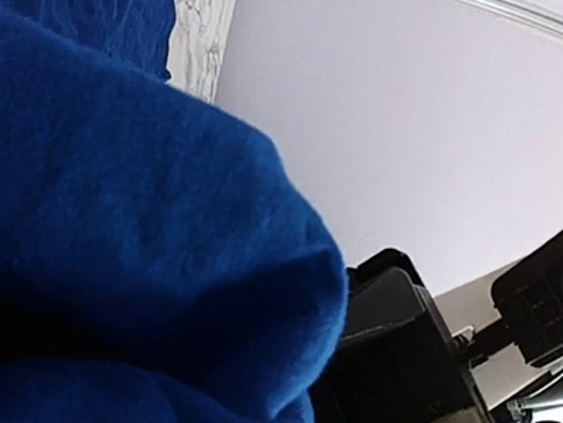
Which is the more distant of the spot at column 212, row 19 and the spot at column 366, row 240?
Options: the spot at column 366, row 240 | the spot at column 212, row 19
the spot at column 366, row 240
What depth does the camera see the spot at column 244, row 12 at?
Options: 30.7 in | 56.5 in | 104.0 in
30.7 in
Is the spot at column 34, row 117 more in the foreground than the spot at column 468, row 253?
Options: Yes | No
Yes
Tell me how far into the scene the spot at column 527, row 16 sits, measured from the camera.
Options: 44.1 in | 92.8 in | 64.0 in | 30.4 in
30.4 in
